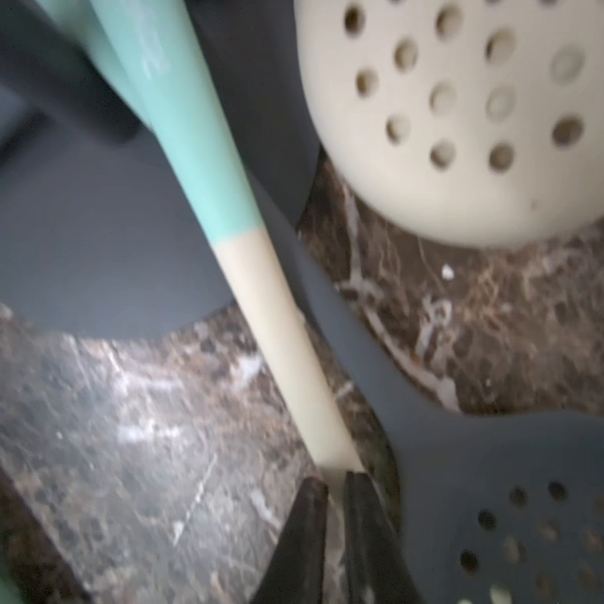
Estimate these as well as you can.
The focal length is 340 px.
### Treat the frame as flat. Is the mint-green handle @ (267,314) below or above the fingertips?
Above.

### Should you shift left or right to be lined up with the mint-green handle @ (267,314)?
Left.

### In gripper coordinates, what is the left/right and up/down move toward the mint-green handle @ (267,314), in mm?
Left: 18 mm and up: 46 mm.

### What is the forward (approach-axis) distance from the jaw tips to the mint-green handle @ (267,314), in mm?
14 mm.

